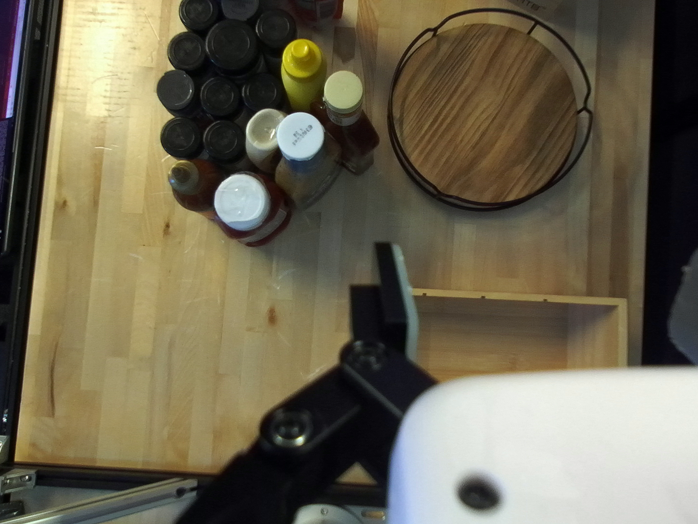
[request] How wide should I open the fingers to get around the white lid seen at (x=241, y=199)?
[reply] 2.1 inches
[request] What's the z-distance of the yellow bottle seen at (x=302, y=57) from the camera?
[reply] 19.6 inches
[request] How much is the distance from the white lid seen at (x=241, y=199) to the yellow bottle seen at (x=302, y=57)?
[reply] 6.0 inches
